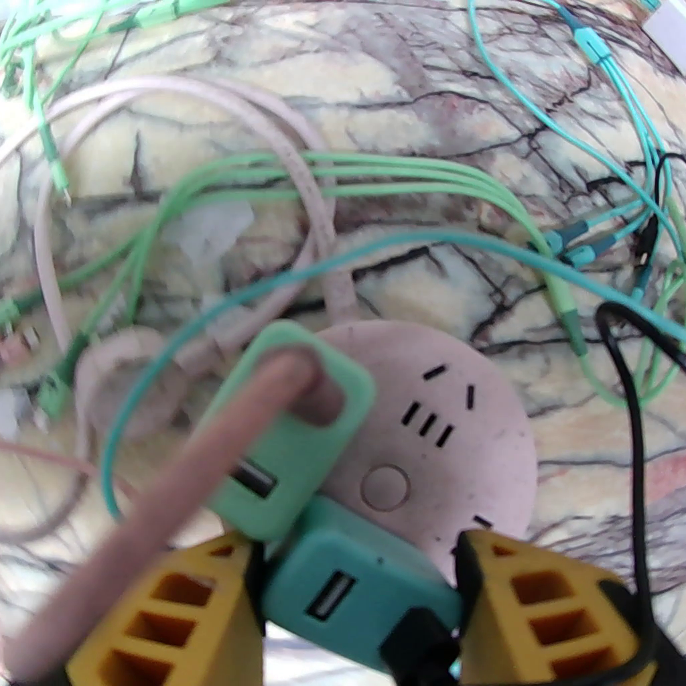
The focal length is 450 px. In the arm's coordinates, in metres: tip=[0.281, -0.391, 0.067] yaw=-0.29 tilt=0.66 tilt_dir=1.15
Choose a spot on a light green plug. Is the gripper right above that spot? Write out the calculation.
Light green plug: pixel (288, 429)
Going straight down, the gripper lands at: (339, 536)
Error right in the picture ≈ -0.011 m
Error up in the picture ≈ 0.025 m
Picture right, in the arm's axes = (cos(yaw), sin(yaw)) = (cos(-0.29), sin(-0.29)) = (0.958, -0.286)
Picture up, in the arm's axes = (-sin(yaw), cos(yaw)) = (0.286, 0.958)
Move = error right × picture right + error up × picture up = -0.011 × (0.958, -0.286) + 0.025 × (0.286, 0.958) = (-0.003, 0.027) m
Target = tip + move = (0.281, -0.391) + (-0.003, 0.027) = (0.278, -0.364) m
Length of the move = √((-0.003)² + 0.027²) = 0.027 m
Lined up (within 0.02 m)? 0.027 ≥ 0.02, so no
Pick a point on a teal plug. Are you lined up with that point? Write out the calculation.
Teal plug: pixel (355, 597)
Going straight down, the gripper lands at: (339, 536)
Error right in the picture ≈ 0.001 m
Error up in the picture ≈ -0.011 m
Picture right, in the arm's axes = (cos(yaw), sin(yaw)) = (cos(-0.29), sin(-0.29)) = (0.958, -0.286)
Picture up, in the arm's axes = (-sin(yaw), cos(yaw)) = (0.286, 0.958)
Move = error right × picture right + error up × picture up = 0.001 × (0.958, -0.286) + (-0.011) × (0.286, 0.958) = (-0.002, -0.011) m
Target = tip + move = (0.281, -0.391) + (-0.002, -0.011) = (0.279, -0.402) m
Length of the move = √((-0.002)² + (-0.011)²) = 0.011 m
Lined up (within 0.02 m)? 0.011 < 0.02, so yes
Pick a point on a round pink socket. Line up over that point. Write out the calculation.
Round pink socket: pixel (442, 429)
Going straight down, the gripper lands at: (339, 536)
Error right in the picture ≈ 0.034 m
Error up in the picture ≈ 0.022 m
Picture right, in the arm's axes = (cos(yaw), sin(yaw)) = (cos(-0.29), sin(-0.29)) = (0.958, -0.286)
Picture up, in the arm's axes = (-sin(yaw), cos(yaw)) = (0.286, 0.958)
Move = error right × picture right + error up × picture up = 0.034 × (0.958, -0.286) + 0.022 × (0.286, 0.958) = (0.039, 0.011) m
Target = tip + move = (0.281, -0.391) + (0.039, 0.011) = (0.320, -0.380) m
Length of the move = √(0.039² + 0.011²) = 0.041 m
Already lined up (within 0.02 m)? 0.041 ≥ 0.02, so no
